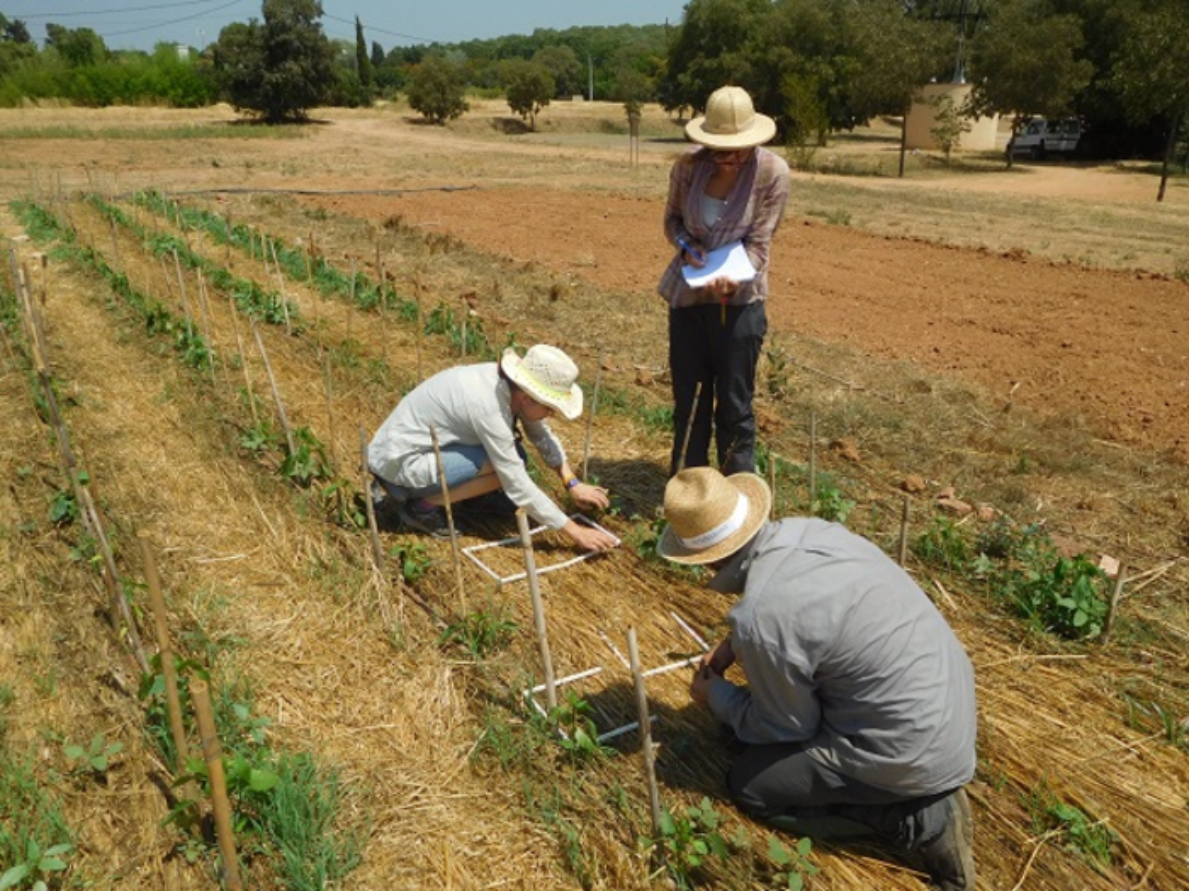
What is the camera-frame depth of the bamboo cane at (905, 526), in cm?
346.3
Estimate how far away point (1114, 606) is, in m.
3.242
